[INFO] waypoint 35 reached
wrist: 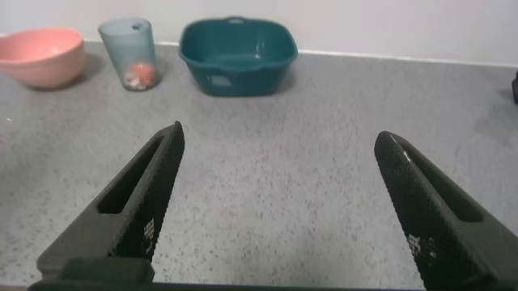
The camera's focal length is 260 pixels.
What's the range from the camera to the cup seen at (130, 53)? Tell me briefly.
Looks like 443 mm.
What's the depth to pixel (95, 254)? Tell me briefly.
Close to 64 mm.
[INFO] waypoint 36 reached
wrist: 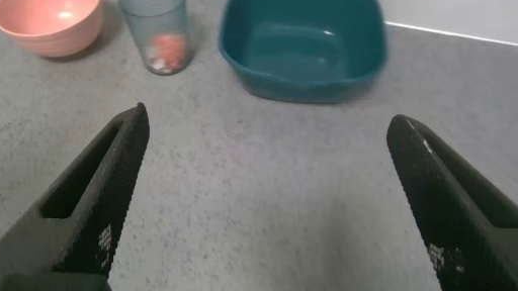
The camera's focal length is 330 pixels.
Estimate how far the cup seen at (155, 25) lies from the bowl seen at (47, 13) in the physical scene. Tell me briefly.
Close to 231 mm.
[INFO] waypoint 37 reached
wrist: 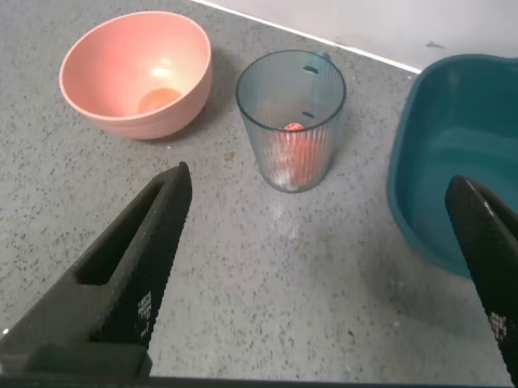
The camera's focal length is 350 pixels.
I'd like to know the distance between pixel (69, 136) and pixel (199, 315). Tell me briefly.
The distance is about 254 mm.
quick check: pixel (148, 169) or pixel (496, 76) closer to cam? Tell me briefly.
Pixel (496, 76), it seems.
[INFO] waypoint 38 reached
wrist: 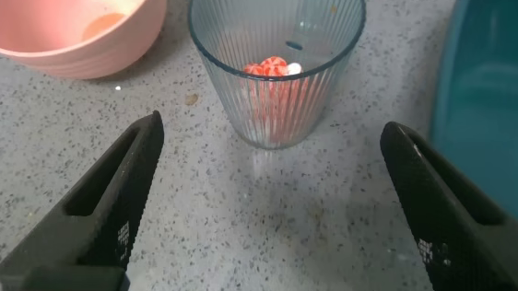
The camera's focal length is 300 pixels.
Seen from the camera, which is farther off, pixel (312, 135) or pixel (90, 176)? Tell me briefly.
I think pixel (312, 135).
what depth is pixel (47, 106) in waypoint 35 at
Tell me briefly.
Around 454 mm.
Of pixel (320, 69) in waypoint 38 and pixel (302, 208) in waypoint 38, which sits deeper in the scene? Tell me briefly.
Pixel (302, 208) in waypoint 38, I'd say.
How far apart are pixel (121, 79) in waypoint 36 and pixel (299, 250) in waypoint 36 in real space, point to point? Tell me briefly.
It comes to 340 mm.
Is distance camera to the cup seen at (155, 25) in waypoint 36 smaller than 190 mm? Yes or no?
No
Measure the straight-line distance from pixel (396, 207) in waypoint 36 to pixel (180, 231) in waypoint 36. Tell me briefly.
About 244 mm, straight-line.
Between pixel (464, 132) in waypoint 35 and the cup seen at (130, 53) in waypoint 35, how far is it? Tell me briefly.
I get 594 mm.
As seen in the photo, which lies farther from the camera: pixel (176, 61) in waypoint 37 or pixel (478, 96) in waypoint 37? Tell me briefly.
Probably pixel (176, 61) in waypoint 37.
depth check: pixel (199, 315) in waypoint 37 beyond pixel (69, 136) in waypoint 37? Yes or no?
No
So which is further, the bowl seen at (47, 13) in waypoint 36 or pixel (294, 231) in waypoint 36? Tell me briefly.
The bowl seen at (47, 13) in waypoint 36 sits farther back.
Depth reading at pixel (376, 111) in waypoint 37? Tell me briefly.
380 mm, roughly.
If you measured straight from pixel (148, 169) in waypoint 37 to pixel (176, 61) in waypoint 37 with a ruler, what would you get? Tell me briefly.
Estimated: 125 mm.
